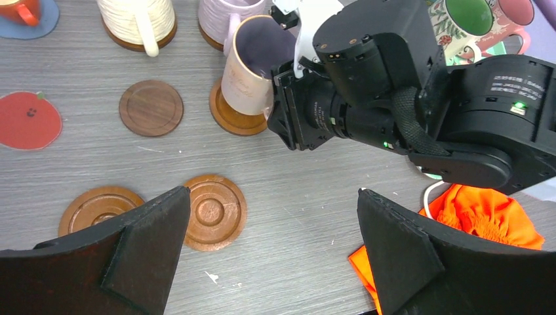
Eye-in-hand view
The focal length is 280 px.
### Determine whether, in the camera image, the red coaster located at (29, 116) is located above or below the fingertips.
above

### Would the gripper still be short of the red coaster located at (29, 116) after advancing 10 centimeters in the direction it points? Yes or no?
yes

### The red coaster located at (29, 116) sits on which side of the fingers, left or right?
left

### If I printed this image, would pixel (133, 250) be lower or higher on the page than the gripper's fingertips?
lower

